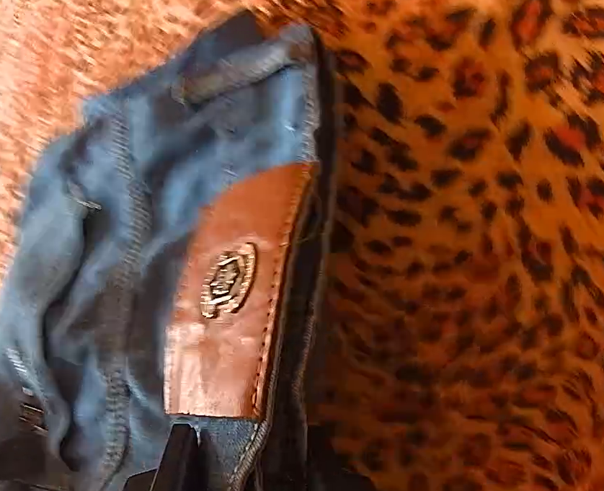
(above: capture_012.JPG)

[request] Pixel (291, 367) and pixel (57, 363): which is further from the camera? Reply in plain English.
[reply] Pixel (57, 363) sits farther back.
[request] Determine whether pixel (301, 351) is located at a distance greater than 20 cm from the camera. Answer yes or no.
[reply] No
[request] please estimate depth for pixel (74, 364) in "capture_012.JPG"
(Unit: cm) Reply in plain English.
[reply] About 17.1 cm.
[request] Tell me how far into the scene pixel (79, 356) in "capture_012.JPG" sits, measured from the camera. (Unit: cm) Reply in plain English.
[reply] I'd say 17.0 cm.
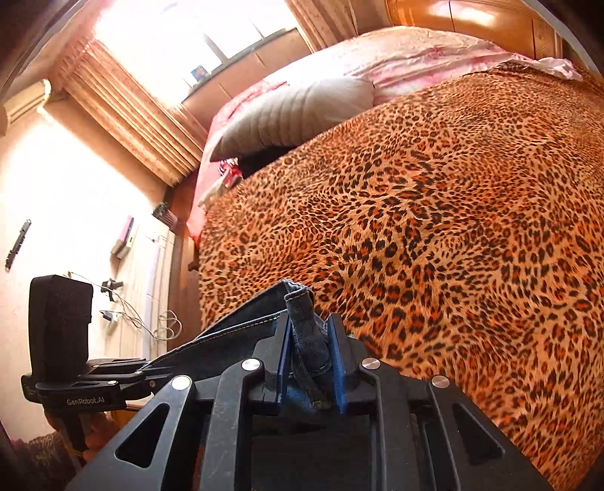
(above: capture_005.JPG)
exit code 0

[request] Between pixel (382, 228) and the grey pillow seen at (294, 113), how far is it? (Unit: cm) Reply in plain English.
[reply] About 47.4 cm apart.
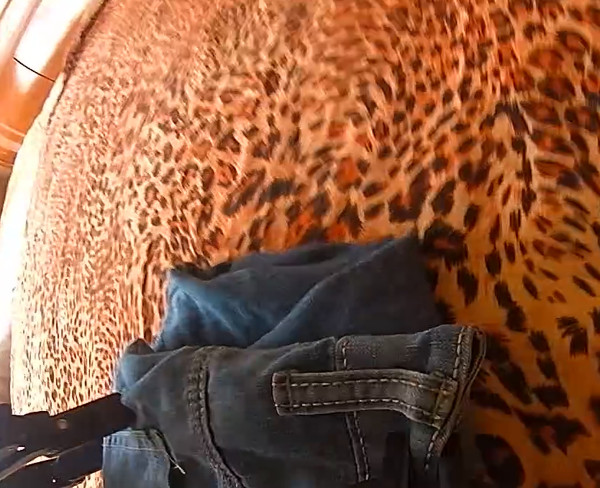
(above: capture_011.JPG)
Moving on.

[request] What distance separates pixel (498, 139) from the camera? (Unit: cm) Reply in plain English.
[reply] 14.9 cm from the camera.
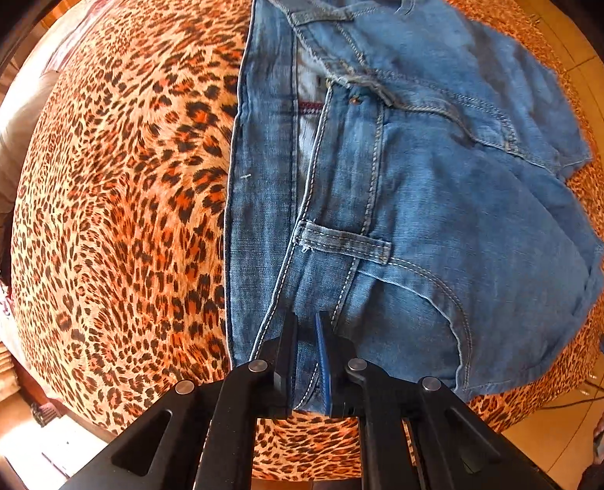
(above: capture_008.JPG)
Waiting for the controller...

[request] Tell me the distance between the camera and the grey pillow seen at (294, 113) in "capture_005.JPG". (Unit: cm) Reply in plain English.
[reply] I'd say 57.0 cm.
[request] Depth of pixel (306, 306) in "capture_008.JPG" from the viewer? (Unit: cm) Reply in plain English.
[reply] Close to 12.9 cm.
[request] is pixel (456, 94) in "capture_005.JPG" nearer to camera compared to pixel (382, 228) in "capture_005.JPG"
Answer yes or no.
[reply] No
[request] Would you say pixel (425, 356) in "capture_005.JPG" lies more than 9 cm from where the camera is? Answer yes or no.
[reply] Yes
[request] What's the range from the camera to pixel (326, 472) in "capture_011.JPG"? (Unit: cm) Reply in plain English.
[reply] Looks like 12.4 cm.
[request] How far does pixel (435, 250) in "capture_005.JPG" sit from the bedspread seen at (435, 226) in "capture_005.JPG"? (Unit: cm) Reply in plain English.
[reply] The distance is about 3.5 cm.
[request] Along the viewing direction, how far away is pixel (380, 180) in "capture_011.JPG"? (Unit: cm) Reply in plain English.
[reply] Pixel (380, 180) in "capture_011.JPG" sits about 18.3 cm away.
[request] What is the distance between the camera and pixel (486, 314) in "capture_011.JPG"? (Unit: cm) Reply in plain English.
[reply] It's about 13.7 cm away.
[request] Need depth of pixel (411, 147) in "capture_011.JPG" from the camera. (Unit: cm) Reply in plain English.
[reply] Estimated at 17.6 cm.
